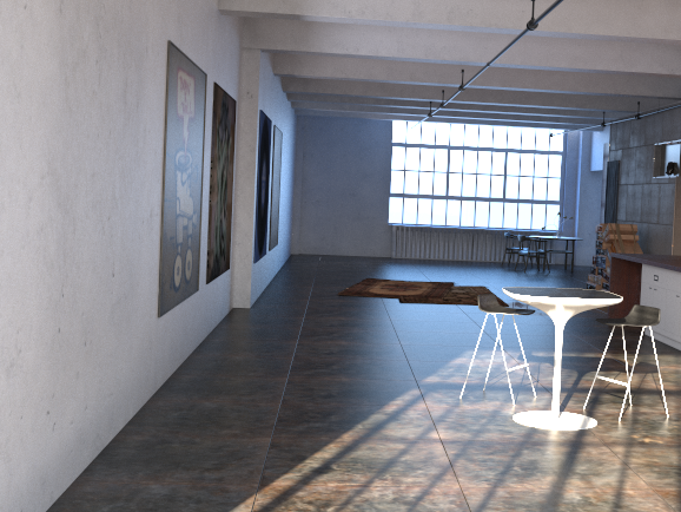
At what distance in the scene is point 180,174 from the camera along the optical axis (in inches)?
355

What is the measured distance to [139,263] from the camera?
7.38 meters

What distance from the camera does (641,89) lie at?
55.5 ft

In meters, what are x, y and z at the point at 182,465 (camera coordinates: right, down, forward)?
(-0.89, 1.20, 6.14)

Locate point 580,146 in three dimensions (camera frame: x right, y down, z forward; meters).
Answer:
(6.30, -2.87, 26.94)

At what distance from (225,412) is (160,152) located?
200cm

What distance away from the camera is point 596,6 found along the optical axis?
11.1 metres

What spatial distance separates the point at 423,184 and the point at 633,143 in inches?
347

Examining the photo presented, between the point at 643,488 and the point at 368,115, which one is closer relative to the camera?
the point at 643,488

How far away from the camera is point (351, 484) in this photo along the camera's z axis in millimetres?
5803

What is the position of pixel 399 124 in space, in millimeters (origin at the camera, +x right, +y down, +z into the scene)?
(1554, -3435, 27224)

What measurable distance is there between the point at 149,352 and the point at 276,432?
141cm

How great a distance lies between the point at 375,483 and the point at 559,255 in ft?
73.0

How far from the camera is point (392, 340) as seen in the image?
38.1 feet

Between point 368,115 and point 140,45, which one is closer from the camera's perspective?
point 140,45

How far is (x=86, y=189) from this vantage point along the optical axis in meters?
5.75

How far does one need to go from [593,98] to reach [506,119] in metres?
3.97

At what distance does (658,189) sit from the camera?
689 inches

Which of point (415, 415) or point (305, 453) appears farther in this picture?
point (415, 415)

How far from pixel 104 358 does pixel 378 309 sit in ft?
27.9

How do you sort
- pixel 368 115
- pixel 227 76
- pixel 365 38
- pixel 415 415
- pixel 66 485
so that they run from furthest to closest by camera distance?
pixel 368 115, pixel 365 38, pixel 227 76, pixel 415 415, pixel 66 485

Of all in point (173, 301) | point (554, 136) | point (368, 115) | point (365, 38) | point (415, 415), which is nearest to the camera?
point (415, 415)

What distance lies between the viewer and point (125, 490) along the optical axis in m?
5.63
